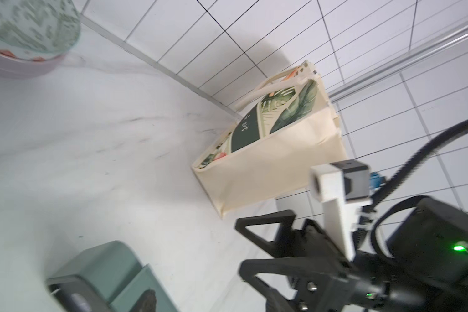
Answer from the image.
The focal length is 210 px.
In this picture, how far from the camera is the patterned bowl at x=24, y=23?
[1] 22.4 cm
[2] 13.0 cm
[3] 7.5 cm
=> 1
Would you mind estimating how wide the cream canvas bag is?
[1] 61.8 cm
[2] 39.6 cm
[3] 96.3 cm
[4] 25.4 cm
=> 4
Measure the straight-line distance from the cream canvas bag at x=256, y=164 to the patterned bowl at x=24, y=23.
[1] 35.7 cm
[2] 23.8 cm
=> 1
